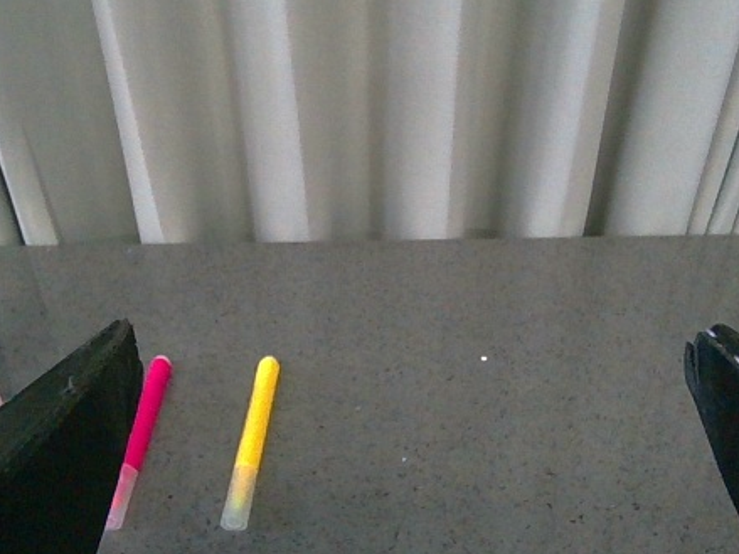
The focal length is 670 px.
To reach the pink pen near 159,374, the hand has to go left.
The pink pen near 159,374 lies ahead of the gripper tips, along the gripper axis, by 0.284m.
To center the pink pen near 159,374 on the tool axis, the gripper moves 0.149m left and 0.293m down.
